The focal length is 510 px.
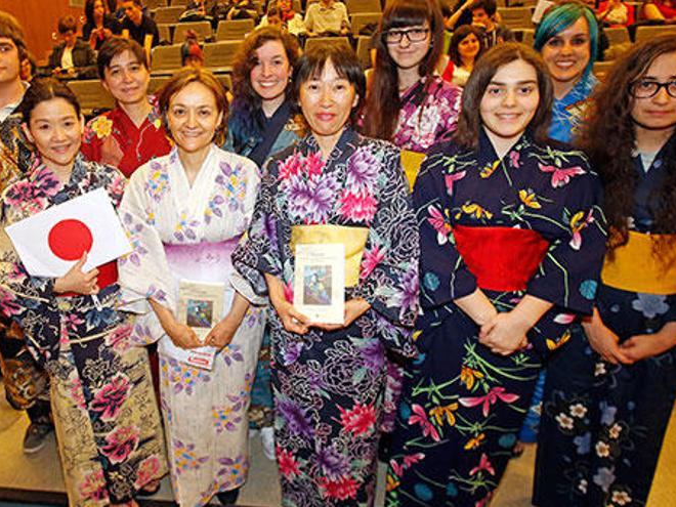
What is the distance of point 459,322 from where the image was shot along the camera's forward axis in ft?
5.70

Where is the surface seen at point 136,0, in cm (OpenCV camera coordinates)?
(-313, -393, 786)

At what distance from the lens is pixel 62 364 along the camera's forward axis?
1946mm

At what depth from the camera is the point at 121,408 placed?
2.03 metres

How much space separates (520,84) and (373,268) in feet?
2.44

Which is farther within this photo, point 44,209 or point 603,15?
point 603,15

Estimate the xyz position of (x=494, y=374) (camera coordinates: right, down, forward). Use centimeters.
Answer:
(53, 41, 172)

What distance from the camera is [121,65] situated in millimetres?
2351

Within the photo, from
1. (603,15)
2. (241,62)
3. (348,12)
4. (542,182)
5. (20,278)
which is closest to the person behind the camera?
(542,182)

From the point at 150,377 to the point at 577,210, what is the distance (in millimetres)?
1771

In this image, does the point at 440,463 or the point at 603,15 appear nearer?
the point at 440,463

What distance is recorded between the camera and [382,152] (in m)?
1.72

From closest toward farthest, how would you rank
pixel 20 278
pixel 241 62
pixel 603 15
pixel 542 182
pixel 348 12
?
pixel 542 182 → pixel 20 278 → pixel 241 62 → pixel 603 15 → pixel 348 12

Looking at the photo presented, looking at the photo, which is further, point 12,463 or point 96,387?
point 12,463

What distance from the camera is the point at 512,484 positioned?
7.86 feet

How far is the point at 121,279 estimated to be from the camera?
1.93 meters

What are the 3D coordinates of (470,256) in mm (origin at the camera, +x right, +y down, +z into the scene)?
(439, 10, 1679)

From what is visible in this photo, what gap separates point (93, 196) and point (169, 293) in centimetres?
45

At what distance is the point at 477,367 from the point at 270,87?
1.50m

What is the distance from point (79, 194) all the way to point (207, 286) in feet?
2.00

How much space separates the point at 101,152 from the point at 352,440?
1.78m

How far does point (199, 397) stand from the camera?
2.00m

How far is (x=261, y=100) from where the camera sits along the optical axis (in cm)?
242
